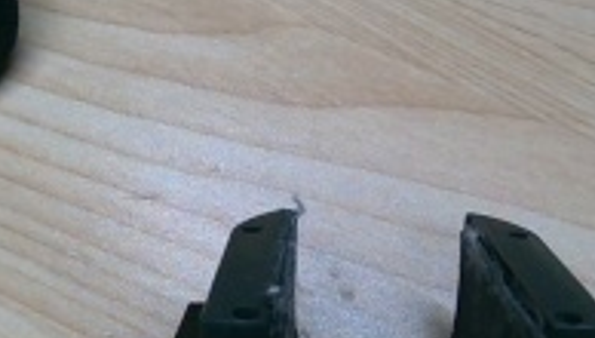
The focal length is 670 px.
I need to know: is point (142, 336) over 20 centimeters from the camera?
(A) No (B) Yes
A
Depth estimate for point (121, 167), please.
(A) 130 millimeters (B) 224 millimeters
A
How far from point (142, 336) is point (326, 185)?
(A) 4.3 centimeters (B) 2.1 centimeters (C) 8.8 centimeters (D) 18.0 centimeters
A
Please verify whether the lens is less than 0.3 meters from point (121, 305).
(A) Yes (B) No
A
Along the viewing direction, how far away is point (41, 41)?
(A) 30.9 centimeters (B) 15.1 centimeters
B
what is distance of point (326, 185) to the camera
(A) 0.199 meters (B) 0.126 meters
B
